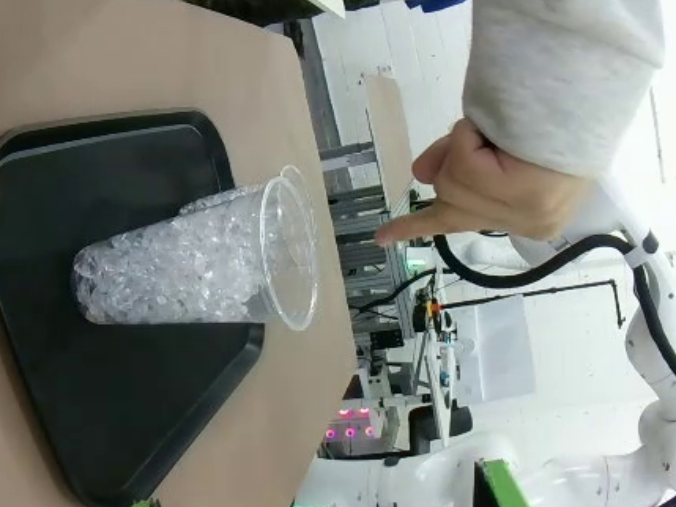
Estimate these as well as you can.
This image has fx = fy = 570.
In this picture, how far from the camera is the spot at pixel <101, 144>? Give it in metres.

0.402

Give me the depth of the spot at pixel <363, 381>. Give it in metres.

2.688

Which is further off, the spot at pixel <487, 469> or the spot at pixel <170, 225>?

spot at pixel <170, 225>

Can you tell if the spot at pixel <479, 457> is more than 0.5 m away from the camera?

Yes.

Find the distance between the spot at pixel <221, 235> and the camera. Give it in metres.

0.313

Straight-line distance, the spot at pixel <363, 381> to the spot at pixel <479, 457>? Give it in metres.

1.845

